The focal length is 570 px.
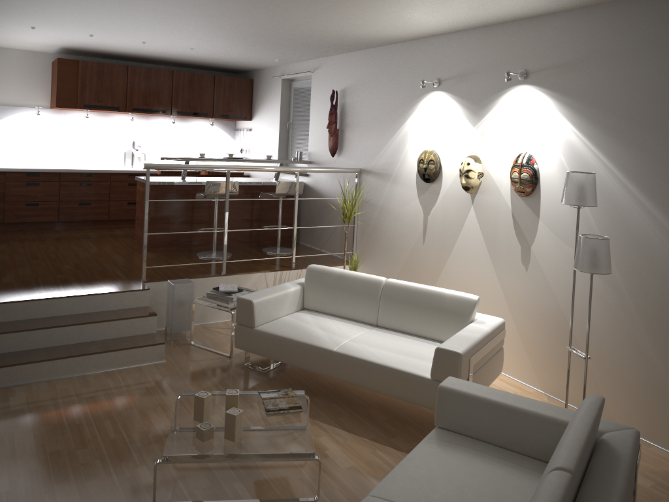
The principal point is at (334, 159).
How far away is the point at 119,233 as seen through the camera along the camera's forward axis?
24.5 ft

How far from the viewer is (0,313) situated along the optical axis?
4.28 metres

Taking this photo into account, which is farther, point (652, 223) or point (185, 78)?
point (185, 78)

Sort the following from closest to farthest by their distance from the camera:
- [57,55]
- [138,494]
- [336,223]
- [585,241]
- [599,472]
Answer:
[599,472], [138,494], [585,241], [336,223], [57,55]

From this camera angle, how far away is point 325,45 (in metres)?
6.12

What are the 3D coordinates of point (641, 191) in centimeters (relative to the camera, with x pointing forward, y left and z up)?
(364, -195, -20)

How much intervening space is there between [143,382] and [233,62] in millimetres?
4806

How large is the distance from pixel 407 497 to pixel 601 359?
2203 millimetres

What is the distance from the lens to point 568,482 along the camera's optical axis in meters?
1.80

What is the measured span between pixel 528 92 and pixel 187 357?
3.39 metres

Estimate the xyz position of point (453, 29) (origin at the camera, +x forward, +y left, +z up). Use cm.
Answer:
(498, -104, 113)

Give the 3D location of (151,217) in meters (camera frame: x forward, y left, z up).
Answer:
(6.36, 2.03, -0.64)

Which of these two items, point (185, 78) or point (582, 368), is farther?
point (185, 78)

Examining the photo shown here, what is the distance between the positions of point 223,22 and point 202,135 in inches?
161

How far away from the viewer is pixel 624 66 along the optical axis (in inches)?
148

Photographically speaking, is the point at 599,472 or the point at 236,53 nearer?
the point at 599,472

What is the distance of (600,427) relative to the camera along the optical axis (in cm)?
251

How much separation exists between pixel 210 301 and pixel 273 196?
2.30 m

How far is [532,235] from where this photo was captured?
14.2 ft

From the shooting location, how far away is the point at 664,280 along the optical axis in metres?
3.51

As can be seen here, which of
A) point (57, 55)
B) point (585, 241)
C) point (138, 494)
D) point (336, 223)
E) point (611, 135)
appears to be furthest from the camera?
point (57, 55)

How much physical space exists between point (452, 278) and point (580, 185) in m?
1.96

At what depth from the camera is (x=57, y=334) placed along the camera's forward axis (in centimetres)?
426
